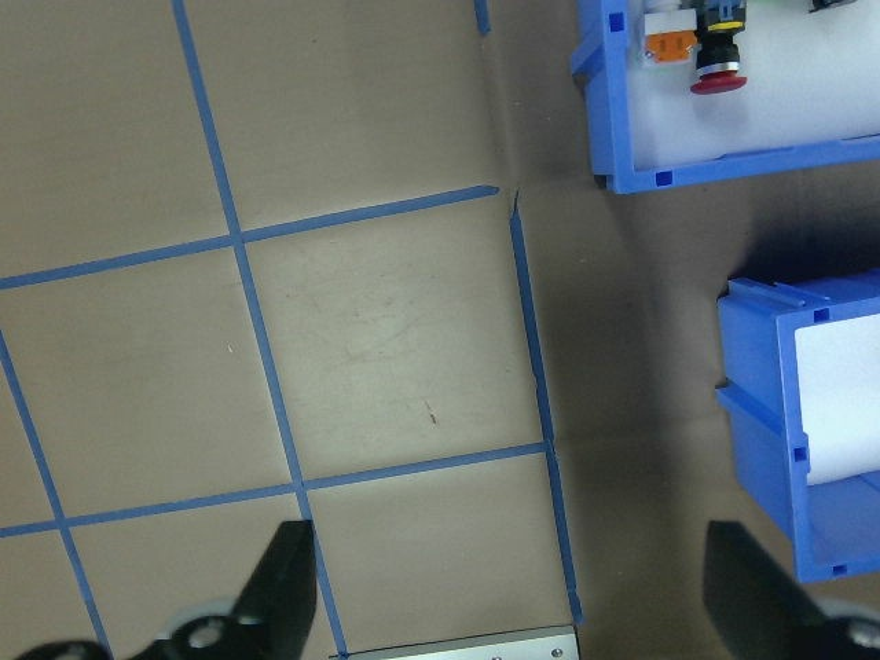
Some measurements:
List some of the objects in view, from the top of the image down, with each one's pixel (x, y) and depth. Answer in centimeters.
1. orange and white connector: [668, 29]; 45.1 cm
2. blue plastic bin: [601, 54]; 44.4 cm
3. blue plastic bin: [833, 528]; 49.5 cm

